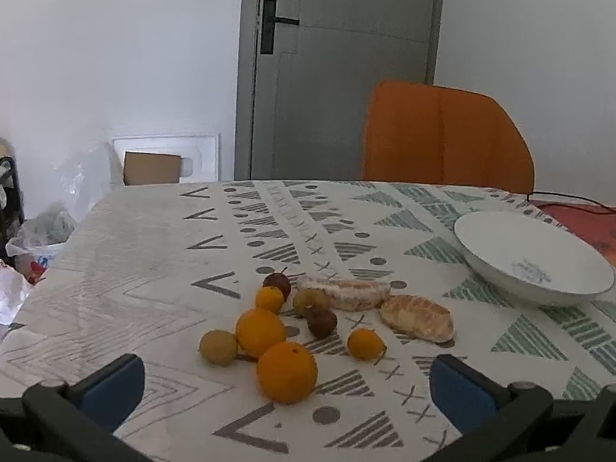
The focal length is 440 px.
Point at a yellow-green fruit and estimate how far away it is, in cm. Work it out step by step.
Position in the image: (219, 345)
Edge pixels: (199, 348), (237, 348)
Apparent size = 237 − 199 = 38 px
True size ≈ 2.8 cm
Depth = focal length × true size ÷ apparent size = 440 × 2.8 ÷ 38 = 32.4 cm
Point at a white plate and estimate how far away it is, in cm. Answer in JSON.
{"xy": [529, 258], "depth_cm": 50.0}
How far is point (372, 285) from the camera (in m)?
0.40
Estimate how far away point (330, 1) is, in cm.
162.7
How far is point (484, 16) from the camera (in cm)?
141.3
